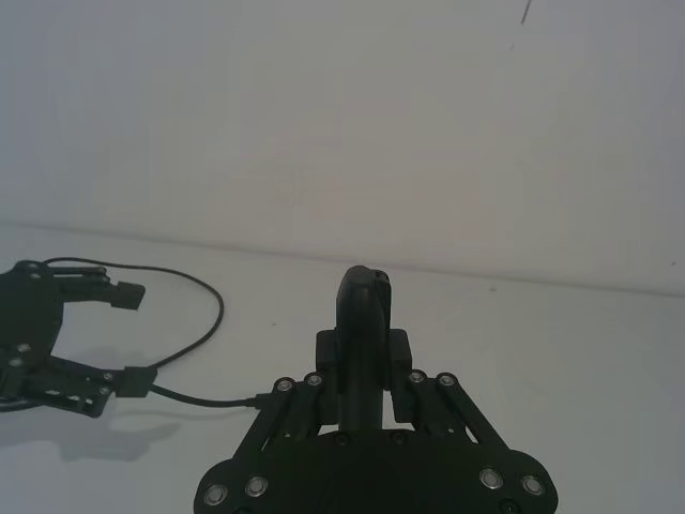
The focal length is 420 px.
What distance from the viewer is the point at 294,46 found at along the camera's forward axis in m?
0.481

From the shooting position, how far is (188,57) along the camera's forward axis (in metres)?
0.496

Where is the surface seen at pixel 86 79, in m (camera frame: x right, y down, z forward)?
(-0.321, -0.221, 0.518)

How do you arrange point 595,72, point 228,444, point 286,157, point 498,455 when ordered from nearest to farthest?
1. point 498,455
2. point 228,444
3. point 595,72
4. point 286,157

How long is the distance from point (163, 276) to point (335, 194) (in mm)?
240

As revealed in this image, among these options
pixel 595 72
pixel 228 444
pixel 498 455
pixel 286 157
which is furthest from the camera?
pixel 286 157

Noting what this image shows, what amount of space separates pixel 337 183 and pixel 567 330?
1.066ft

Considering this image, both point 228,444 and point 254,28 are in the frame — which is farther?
point 254,28

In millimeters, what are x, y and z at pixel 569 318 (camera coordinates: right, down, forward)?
(254, 69, 471)

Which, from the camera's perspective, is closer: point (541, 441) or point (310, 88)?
point (541, 441)

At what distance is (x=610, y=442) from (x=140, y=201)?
0.614 meters

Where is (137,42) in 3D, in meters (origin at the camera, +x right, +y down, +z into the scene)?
(-0.245, -0.254, 0.492)

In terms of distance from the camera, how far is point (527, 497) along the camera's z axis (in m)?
0.093

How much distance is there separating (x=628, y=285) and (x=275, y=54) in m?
0.548

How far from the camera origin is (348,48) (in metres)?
0.477

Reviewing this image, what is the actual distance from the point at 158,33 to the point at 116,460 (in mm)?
451

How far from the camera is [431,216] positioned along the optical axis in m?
0.563

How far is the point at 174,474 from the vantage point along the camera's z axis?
30.2 centimetres

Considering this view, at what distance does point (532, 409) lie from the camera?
0.363m

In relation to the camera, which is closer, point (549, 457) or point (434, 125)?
point (549, 457)

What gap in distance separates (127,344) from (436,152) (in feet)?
1.332

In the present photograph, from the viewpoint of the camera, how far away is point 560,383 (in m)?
0.388

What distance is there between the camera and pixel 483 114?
1.622 feet
